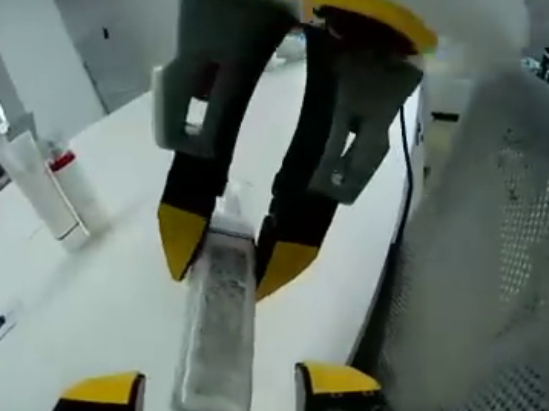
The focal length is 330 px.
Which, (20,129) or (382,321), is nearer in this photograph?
(382,321)

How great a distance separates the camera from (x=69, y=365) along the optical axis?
23.7 cm

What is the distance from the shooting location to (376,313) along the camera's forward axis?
25.0cm

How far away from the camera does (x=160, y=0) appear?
2416 mm

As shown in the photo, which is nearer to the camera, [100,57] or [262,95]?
[262,95]

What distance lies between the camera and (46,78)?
216.6 cm

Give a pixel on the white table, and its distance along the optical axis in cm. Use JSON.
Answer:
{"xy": [36, 282], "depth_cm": 35.4}

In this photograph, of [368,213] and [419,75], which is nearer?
[419,75]

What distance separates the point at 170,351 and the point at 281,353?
0.09 m

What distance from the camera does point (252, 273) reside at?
0.443ft

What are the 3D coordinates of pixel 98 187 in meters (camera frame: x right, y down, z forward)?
(-0.340, -0.038, 0.566)

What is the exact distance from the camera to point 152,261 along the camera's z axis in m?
0.35

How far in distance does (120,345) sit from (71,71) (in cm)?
303.7

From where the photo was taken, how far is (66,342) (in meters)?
0.26

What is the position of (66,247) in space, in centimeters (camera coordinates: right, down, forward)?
(-28.9, 5.8, 38.5)

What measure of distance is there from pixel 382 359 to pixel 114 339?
9.35 inches

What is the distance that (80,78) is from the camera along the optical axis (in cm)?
246.9

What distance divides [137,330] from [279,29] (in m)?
0.28
